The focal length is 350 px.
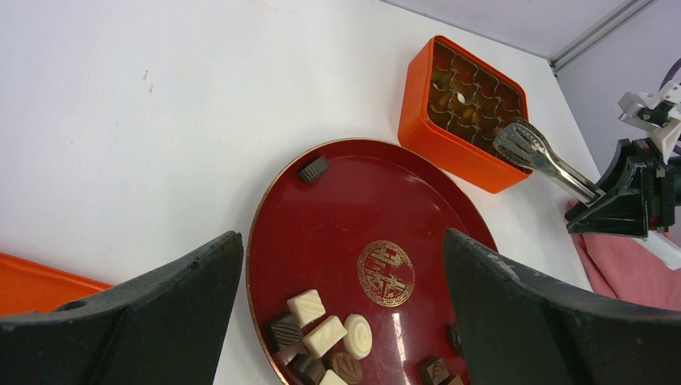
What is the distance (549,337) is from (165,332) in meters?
0.088

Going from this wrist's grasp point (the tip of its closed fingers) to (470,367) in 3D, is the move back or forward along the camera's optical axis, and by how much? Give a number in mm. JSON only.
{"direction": "back", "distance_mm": 33}

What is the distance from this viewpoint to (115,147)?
30.0 centimetres

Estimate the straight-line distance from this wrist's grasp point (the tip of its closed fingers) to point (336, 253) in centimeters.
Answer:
20.4

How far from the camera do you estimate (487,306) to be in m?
0.102

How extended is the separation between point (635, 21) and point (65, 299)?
1.002m

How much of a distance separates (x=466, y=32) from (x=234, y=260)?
0.684 m

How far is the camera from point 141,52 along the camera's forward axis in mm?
349

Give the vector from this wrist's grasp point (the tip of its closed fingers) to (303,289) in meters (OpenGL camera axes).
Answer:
(-0.037, -0.070, -0.169)

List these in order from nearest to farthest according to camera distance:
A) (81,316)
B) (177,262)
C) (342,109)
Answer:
(81,316) < (177,262) < (342,109)

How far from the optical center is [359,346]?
0.308 m

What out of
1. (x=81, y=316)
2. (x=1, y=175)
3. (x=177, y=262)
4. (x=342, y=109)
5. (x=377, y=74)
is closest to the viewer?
(x=81, y=316)

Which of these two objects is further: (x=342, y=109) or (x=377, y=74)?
(x=377, y=74)

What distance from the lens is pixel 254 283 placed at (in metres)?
0.300

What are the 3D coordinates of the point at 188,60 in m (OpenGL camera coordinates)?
(-0.169, 0.143, -0.369)

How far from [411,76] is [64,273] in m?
0.455

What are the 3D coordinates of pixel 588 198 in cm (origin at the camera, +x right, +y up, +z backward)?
(30.1, -0.6, -42.7)

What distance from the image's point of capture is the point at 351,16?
52.8 cm

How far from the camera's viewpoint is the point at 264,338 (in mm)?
275

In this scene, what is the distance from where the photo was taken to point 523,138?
427 mm

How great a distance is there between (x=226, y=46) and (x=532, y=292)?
415 millimetres

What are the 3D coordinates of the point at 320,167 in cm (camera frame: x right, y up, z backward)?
(-2.6, 2.8, -36.1)

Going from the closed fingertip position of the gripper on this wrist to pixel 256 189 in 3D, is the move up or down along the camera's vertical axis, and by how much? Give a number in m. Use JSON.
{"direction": "up", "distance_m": 0.023}

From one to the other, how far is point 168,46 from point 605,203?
20.74 inches

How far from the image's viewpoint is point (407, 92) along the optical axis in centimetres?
49.2

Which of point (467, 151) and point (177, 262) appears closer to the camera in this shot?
point (177, 262)

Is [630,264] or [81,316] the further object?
[630,264]
